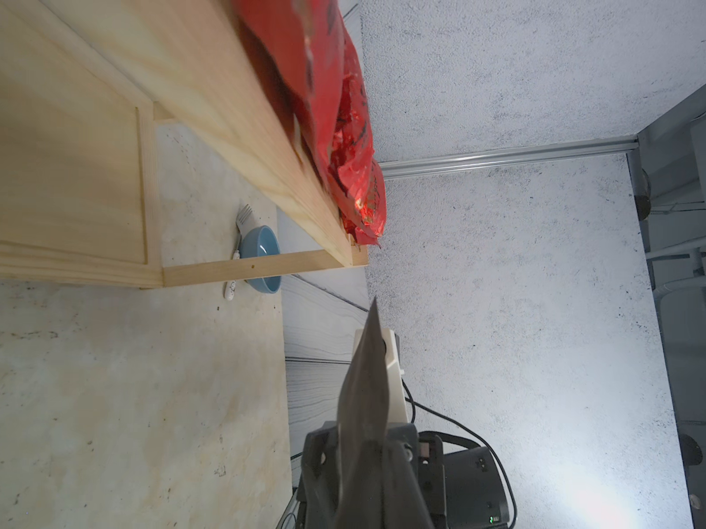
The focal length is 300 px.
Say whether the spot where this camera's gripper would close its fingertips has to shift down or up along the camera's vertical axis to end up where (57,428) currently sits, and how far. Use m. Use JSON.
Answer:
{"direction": "down", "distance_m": 0.056}

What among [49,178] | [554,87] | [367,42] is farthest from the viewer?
[554,87]

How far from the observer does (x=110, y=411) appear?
265 millimetres

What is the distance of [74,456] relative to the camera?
0.761 feet

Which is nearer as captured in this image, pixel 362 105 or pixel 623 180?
pixel 362 105

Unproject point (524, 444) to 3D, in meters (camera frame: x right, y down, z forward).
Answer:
(0.406, 0.396, 0.653)

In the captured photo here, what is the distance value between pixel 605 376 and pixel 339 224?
794 mm

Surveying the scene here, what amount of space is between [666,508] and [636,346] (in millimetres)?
338

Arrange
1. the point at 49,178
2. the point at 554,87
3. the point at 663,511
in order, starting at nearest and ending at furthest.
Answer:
the point at 49,178, the point at 554,87, the point at 663,511

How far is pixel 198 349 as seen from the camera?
1.313 feet

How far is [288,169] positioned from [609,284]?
86.9 cm

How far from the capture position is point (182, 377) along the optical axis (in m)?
0.360

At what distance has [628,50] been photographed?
1.560ft

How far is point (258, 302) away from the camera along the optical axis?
24.01 inches

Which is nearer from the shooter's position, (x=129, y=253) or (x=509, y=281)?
(x=129, y=253)

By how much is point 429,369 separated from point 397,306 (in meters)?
0.165

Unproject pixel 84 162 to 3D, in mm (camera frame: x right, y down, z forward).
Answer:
(-208, -73, 250)

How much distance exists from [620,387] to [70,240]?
96.7 cm

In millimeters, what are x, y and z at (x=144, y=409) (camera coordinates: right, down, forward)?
(-205, 136, 301)

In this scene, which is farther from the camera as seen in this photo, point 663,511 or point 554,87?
point 663,511

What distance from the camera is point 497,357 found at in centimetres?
69.2

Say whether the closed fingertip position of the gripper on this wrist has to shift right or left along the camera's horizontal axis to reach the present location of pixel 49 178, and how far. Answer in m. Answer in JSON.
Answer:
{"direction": "left", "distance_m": 0.214}

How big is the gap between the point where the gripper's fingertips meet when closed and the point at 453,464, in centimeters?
19.4

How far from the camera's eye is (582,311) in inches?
26.65

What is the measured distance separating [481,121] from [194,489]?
774 millimetres

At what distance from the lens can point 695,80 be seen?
531 mm

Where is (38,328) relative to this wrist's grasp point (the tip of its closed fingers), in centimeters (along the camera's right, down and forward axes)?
(-22.7, -1.3, 12.9)
